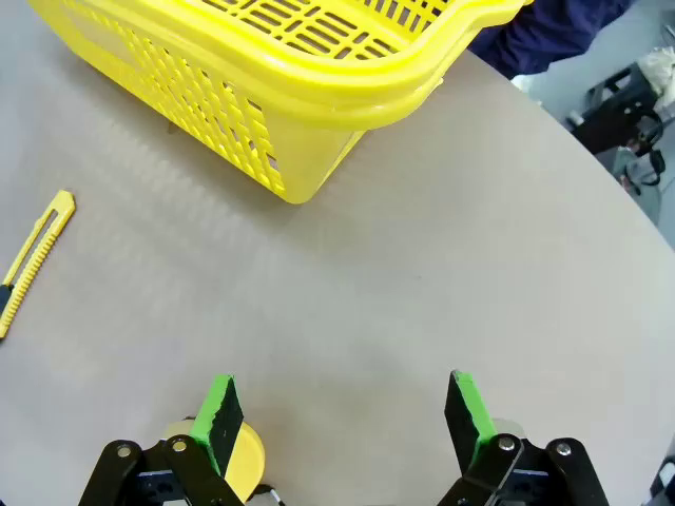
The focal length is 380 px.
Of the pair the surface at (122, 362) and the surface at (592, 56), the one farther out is the surface at (592, 56).
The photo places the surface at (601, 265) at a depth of 0.295m.
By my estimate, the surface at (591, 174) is 0.312m from the camera.
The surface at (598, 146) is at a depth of 1.373m.
